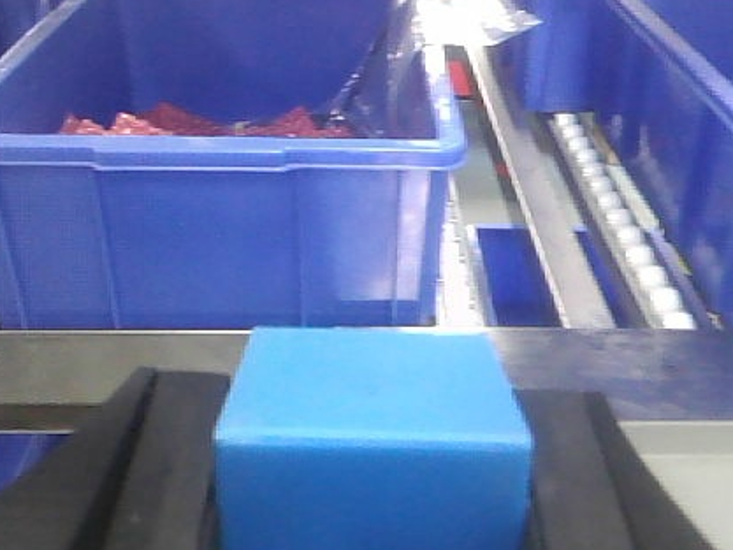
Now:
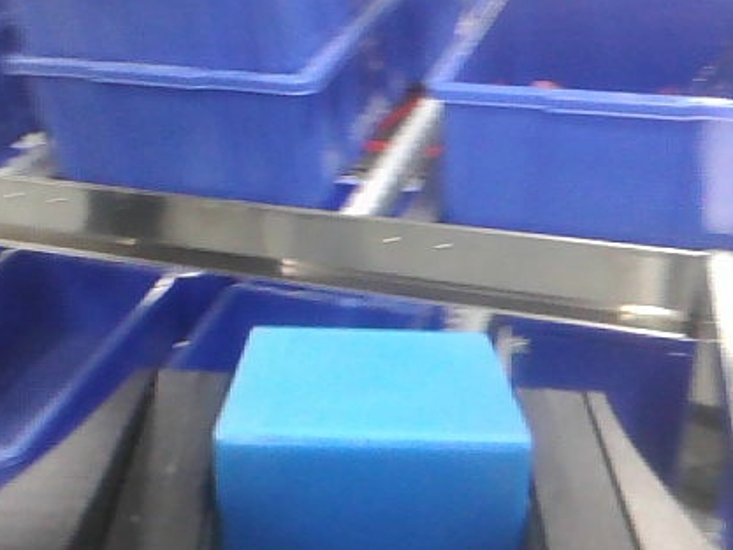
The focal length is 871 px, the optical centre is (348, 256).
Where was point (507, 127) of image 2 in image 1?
[50, 191]
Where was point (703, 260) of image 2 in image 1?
hidden
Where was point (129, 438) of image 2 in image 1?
on the gripper
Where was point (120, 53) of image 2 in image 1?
out of view
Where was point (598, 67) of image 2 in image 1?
[230, 79]
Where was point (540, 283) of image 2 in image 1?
hidden
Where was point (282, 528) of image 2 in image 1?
moved
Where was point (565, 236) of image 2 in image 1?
[164, 327]
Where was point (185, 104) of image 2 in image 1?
out of view
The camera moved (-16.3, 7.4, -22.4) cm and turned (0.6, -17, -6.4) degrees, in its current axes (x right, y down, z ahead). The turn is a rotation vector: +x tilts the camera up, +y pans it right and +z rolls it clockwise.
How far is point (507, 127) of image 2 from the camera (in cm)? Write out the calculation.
Same point in image 1: (50, 191)
Lens distortion: small
Without the rotation = (50, 191) rotated by (-0.6, 17, 6.4) degrees = (327, 186)
Shift in x = 327 − 507 = -180 px
Pixels from centre = 327 − 348 = -21 px
Depth = (focal length × move right − pixels from centre × move ahead) / shift = (871 × (-16.3) − (-21) × (-22.4)) / (-180) = (-14197.3 − 470.4) / (-180) = -14667.7 / (-180) = 81.5 cm
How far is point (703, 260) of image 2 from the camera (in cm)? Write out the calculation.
Same point in image 1: hidden, so can't triangulate
Depth ≈ 79.6 cm
